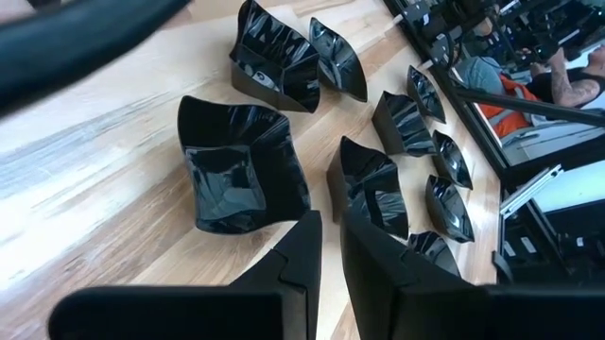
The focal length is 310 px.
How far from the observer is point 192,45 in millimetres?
243

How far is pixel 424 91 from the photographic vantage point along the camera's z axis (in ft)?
1.623

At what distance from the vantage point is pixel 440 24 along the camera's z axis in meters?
0.580

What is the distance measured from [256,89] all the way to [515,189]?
0.636m

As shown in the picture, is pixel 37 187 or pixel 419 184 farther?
pixel 419 184

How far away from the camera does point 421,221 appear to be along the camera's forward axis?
372 millimetres

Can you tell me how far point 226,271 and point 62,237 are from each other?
0.088m

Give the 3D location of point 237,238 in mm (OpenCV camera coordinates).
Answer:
(-45, 44, 207)

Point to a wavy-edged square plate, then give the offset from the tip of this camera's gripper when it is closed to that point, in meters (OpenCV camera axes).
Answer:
(238, 170), offset (-0.059, -0.021, 0.117)

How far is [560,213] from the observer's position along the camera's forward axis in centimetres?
261.8

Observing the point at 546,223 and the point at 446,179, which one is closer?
the point at 446,179

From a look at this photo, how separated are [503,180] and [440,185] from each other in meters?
0.366

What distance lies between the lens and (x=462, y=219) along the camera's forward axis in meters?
0.402

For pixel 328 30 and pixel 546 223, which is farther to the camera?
pixel 546 223

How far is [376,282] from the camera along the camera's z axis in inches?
2.75

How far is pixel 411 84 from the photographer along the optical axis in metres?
0.484

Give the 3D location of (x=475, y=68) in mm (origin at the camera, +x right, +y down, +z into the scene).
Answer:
(1182, -728, 2107)

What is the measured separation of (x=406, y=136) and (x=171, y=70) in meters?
0.266
